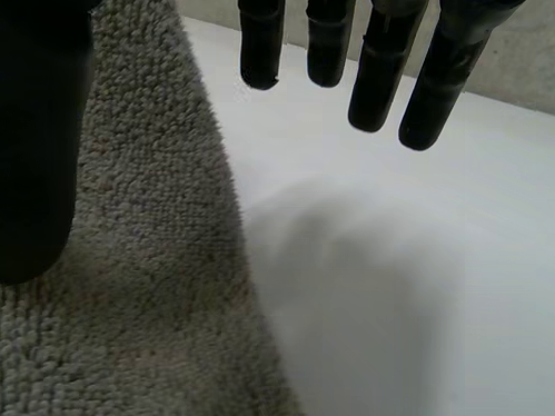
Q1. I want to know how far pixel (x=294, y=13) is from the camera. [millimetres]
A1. 692 mm

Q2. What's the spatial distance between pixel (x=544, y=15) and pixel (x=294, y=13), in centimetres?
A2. 33.4 cm

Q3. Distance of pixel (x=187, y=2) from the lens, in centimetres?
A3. 79.6 cm

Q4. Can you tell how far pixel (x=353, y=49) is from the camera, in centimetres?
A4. 65.6 cm

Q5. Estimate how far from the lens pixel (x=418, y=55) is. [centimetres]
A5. 61.4 cm

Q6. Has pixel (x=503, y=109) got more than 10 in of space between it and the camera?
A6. yes

